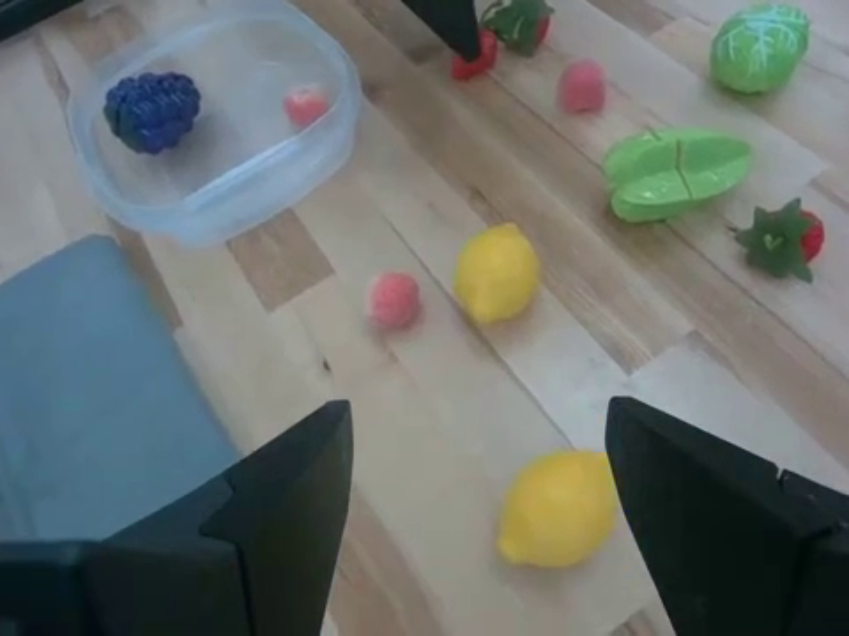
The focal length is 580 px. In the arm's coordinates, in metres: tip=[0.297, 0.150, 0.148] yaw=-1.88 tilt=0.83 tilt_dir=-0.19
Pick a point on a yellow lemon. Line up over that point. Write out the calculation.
Yellow lemon: pixel (559, 509)
Where the gripper would land: (499, 519)
Error right in the image ≈ 0.024 m
Error up in the image ≈ 0.003 m
Image right, in the arm's axes = (cos(yaw), sin(yaw)) = (cos(-1.88), sin(-1.88)) = (-0.304, -0.953)
Image up, in the arm's axes = (-sin(yaw), cos(yaw)) = (0.953, -0.304)
Move = error right × image right + error up × image up = 0.024 × (-0.304, -0.953) + 0.003 × (0.953, -0.304) = (-0.004, -0.024) m
Target = tip + move = (0.297, 0.150) + (-0.004, -0.024) = (0.293, 0.126) m
Length of the move = √((-0.004)² + (-0.024)²) = 0.024 m
Lined up before the move (within 0.02 m)? 0.024 ≥ 0.02, so no
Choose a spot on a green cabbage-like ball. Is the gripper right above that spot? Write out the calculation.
Green cabbage-like ball: pixel (761, 43)
Where the gripper would land: (499, 519)
Error right in the image ≈ 0.160 m
Error up in the image ≈ 0.252 m
Image right, in the arm's axes = (cos(yaw), sin(yaw)) = (cos(-1.88), sin(-1.88)) = (-0.304, -0.953)
Image up, in the arm's axes = (-sin(yaw), cos(yaw)) = (0.953, -0.304)
Move = error right × image right + error up × image up = 0.160 × (-0.304, -0.953) + 0.252 × (0.953, -0.304) = (0.192, -0.229) m
Target = tip + move = (0.297, 0.150) + (0.192, -0.229) = (0.489, -0.079) m
Length of the move = √(0.192² + (-0.229)²) = 0.299 m
Lined up (within 0.02 m)? 0.299 ≥ 0.02, so no
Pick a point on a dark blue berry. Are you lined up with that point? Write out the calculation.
Dark blue berry: pixel (151, 108)
Where the gripper would land: (499, 519)
Error right in the image ≈ -0.206 m
Error up in the image ≈ 0.249 m
Image right, in the arm's axes = (cos(yaw), sin(yaw)) = (cos(-1.88), sin(-1.88)) = (-0.304, -0.953)
Image up, in the arm's axes = (-sin(yaw), cos(yaw)) = (0.953, -0.304)
Move = error right × image right + error up × image up = -0.206 × (-0.304, -0.953) + 0.249 × (0.953, -0.304) = (0.300, 0.121) m
Target = tip + move = (0.297, 0.150) + (0.300, 0.121) = (0.597, 0.271) m
Length of the move = √(0.300² + 0.121²) = 0.323 m
Lined up (within 0.02 m)? 0.323 ≥ 0.02, so no
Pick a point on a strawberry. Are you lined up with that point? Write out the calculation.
Strawberry: pixel (784, 239)
Where the gripper would land: (499, 519)
Error right in the image ≈ 0.142 m
Error up in the image ≈ 0.126 m
Image right, in the arm's axes = (cos(yaw), sin(yaw)) = (cos(-1.88), sin(-1.88)) = (-0.304, -0.953)
Image up, in the arm's axes = (-sin(yaw), cos(yaw)) = (0.953, -0.304)
Move = error right × image right + error up × image up = 0.142 × (-0.304, -0.953) + 0.126 × (0.953, -0.304) = (0.077, -0.174) m
Target = tip + move = (0.297, 0.150) + (0.077, -0.174) = (0.374, -0.024) m
Length of the move = √(0.077² + (-0.174)²) = 0.190 m
Lined up (within 0.02 m)? 0.190 ≥ 0.02, so no
